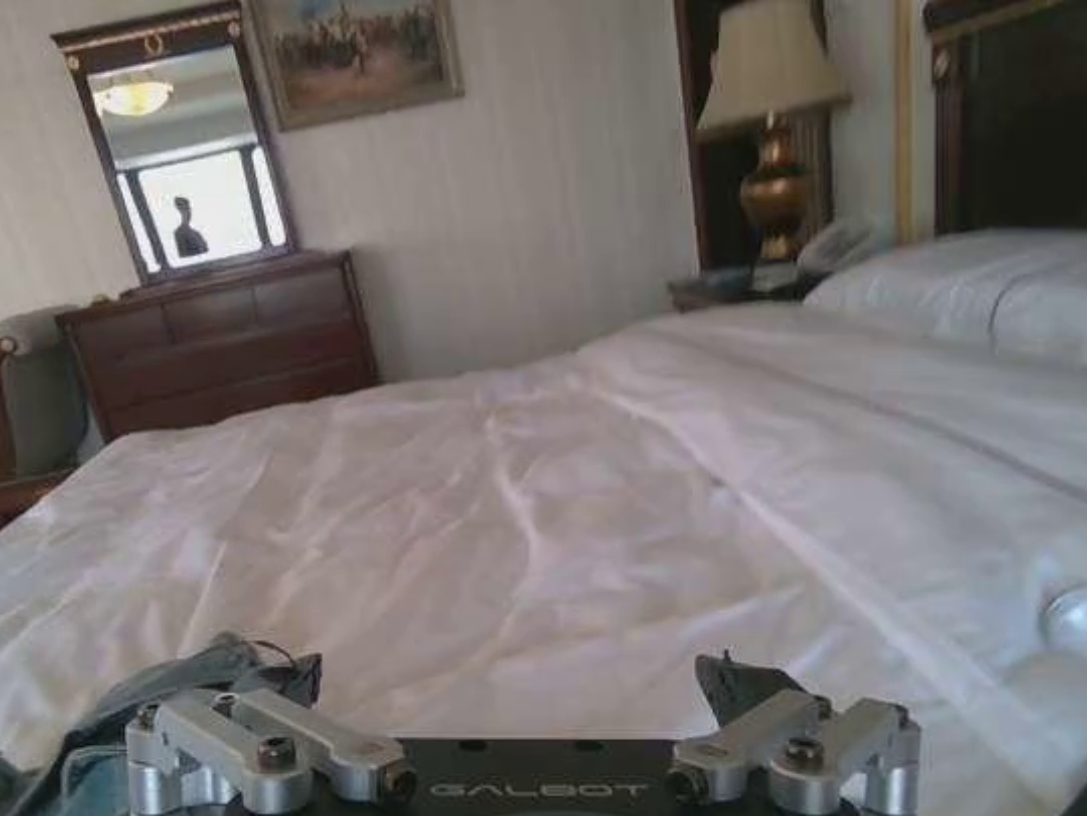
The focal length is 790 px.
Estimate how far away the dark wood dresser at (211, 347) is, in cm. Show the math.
Real size ≈ 112.8 cm
Opposite edges: (84, 376), (363, 313)
Size in the image = √((363 − 84)² + (376 − 313)²) = 286 px
Depth = focal length × real size ÷ size in the image = 790 × 112.8 ÷ 286 = 311.6 cm
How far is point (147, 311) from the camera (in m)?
3.043
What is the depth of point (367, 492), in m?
1.117
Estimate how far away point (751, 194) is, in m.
2.382
